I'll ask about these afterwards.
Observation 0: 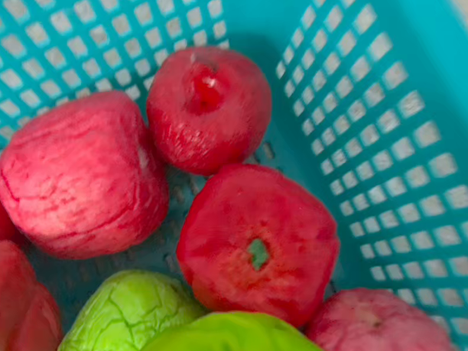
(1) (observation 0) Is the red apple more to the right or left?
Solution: left
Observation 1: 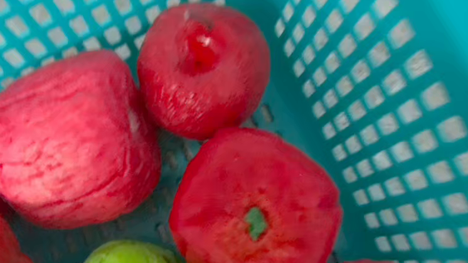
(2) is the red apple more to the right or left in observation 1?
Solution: left
